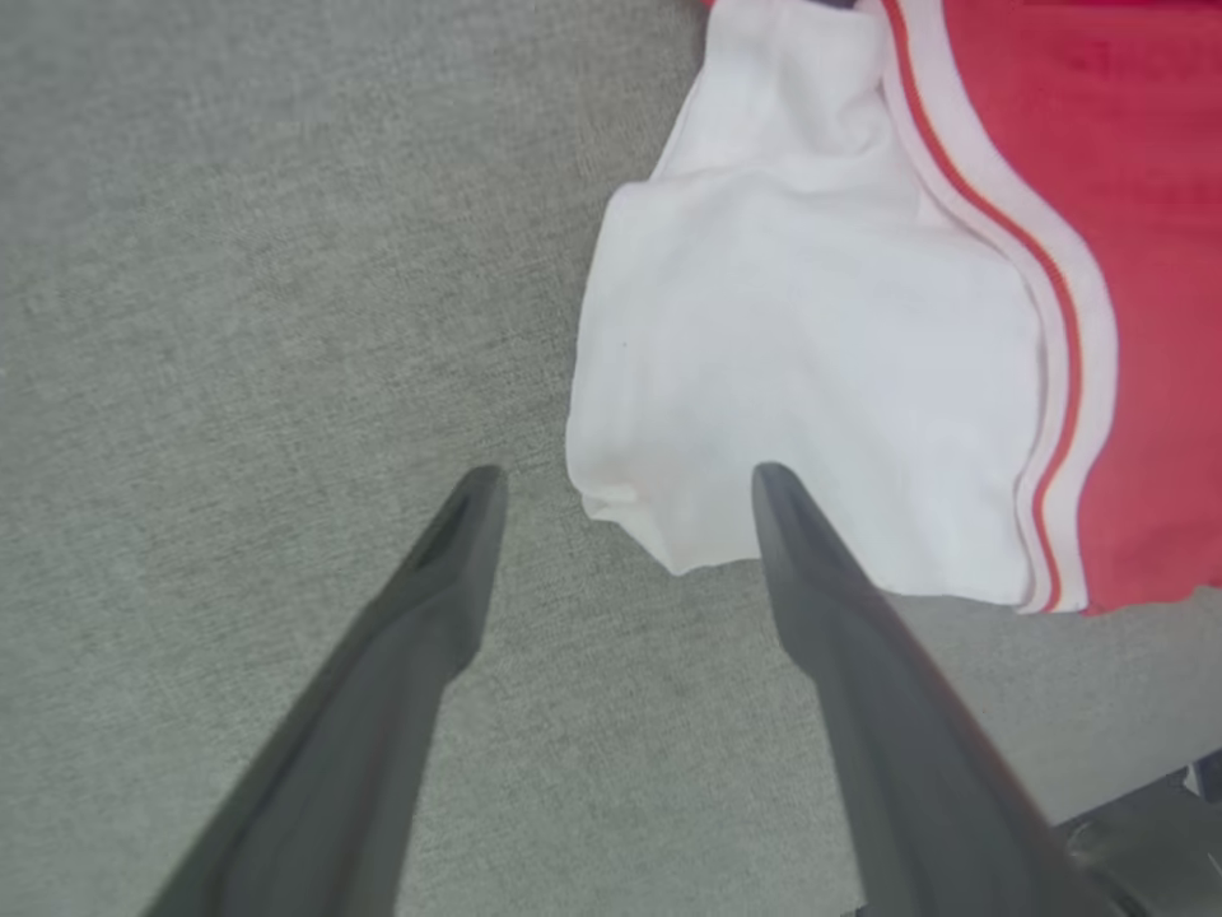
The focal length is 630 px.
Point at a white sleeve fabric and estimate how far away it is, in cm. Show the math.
Position in the image: (812, 339)
Endpoints: (589, 274), (1034, 314)
Apparent span = √((1034 − 589)² + (314 − 274)²) = 447 px
Actual span ≈ 10.8 cm
Depth = focal length × actual span / apparent span = 630 × 10.8 / 447 = 15.2 cm
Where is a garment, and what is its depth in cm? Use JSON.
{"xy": [1202, 154], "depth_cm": 14.5}
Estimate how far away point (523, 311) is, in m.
0.147
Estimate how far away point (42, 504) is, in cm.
14.5
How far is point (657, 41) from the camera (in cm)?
14.3
